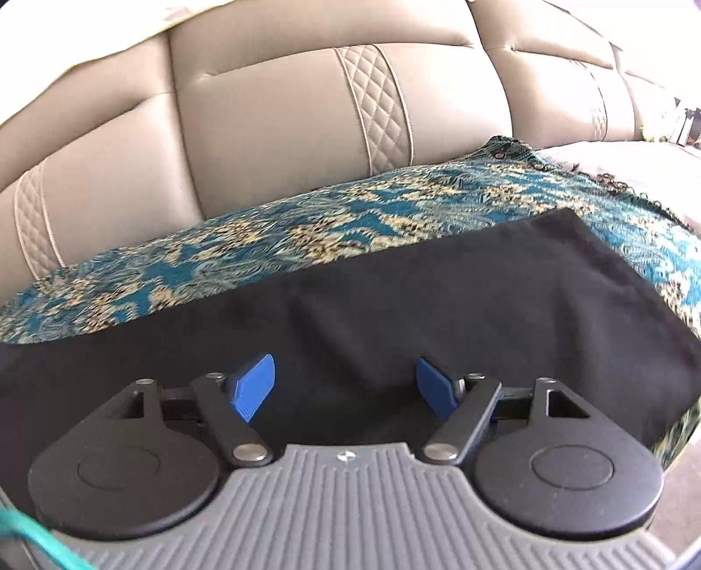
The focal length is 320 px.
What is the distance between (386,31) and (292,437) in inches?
25.50

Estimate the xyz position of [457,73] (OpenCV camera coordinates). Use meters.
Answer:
(0.216, -0.394, 0.516)

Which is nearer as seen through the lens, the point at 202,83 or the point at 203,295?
the point at 203,295

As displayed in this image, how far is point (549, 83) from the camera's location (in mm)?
559

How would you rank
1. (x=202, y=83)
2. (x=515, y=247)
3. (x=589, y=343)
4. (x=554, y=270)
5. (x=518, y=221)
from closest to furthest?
(x=589, y=343)
(x=554, y=270)
(x=515, y=247)
(x=518, y=221)
(x=202, y=83)

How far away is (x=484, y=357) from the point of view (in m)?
0.15

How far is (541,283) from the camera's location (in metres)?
0.19

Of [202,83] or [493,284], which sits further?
[202,83]

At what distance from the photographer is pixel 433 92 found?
50.4cm

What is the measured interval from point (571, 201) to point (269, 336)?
1.083ft

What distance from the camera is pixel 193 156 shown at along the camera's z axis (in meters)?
0.47

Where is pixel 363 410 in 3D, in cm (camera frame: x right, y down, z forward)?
(0.8, 6.1, 14.0)

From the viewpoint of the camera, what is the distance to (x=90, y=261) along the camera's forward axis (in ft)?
1.33

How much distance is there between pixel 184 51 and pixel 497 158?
58.4 centimetres

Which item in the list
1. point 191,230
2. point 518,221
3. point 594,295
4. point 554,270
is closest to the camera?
point 594,295

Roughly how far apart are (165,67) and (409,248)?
22.23 inches

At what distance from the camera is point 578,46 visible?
560mm

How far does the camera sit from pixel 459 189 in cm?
32.5

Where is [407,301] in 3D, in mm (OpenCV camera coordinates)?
(37, 15, 191)

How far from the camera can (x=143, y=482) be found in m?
0.04

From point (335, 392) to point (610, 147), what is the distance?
0.83 m

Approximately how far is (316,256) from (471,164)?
31.8 centimetres

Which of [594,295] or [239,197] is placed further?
[239,197]
